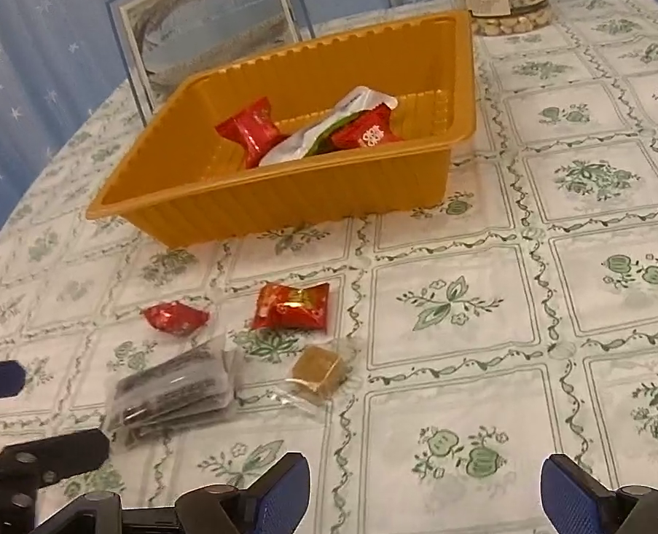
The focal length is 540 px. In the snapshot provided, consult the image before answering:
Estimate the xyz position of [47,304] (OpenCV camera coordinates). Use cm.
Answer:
(-24.3, 2.5, 42.2)

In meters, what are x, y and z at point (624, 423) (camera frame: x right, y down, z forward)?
(0.117, 0.061, 0.187)

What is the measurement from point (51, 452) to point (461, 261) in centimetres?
22.3

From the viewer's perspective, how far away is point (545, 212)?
0.977 ft

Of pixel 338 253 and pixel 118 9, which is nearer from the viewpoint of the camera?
pixel 338 253

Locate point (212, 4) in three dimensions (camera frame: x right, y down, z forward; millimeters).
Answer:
(-142, -299, 563)

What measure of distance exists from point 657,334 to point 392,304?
135mm

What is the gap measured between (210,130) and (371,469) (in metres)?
0.376

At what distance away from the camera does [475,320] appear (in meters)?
0.256

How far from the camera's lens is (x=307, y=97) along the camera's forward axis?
475 mm

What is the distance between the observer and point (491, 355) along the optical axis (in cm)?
23.7

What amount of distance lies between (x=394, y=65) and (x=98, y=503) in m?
0.425

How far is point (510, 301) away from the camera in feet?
0.842

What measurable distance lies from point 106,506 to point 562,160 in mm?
330

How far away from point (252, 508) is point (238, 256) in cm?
28.3

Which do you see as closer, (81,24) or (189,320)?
(189,320)

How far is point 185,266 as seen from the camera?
383mm

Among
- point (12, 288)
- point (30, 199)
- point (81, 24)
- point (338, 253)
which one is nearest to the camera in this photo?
point (338, 253)

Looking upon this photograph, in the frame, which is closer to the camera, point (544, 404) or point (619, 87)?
point (544, 404)

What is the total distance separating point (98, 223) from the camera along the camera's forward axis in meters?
0.493

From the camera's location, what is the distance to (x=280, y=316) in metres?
0.287

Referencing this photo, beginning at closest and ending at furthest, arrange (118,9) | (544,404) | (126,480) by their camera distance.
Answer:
(544,404) → (126,480) → (118,9)

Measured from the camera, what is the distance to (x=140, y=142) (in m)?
0.420
